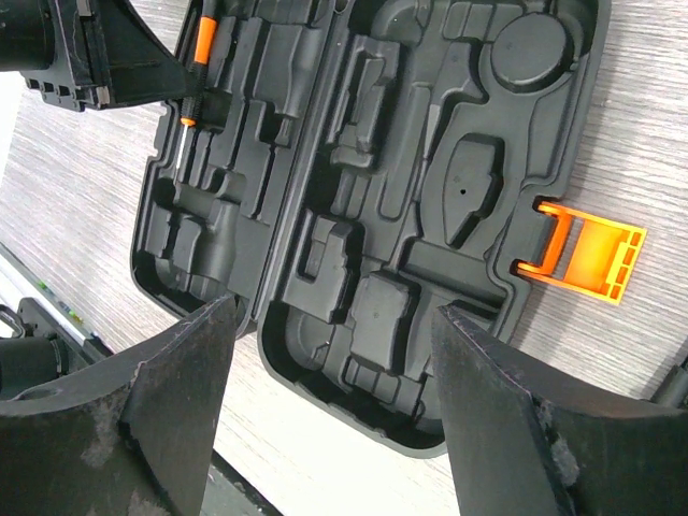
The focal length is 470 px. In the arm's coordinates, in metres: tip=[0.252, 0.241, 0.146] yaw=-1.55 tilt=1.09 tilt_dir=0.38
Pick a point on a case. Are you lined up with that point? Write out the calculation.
Case: pixel (383, 142)
Going straight down, the gripper lands at: (467, 309)
Offset right in the picture ≈ -0.041 m
Offset up in the picture ≈ 0.098 m
Picture right, in the arm's axes = (cos(yaw), sin(yaw)) = (cos(-1.55), sin(-1.55)) = (0.021, -1.000)
Picture up, in the arm's axes = (-sin(yaw), cos(yaw)) = (1.000, 0.021)
Move = offset right × picture right + offset up × picture up = -0.041 × (0.021, -1.000) + 0.098 × (1.000, 0.021) = (0.097, 0.043) m
Target = tip + move = (0.252, 0.241) + (0.097, 0.043) = (0.349, 0.284) m
Distance to move = √(0.097² + 0.043²) = 0.106 m
Lined up (within 0.02 m)? 0.106 ≥ 0.02, so no
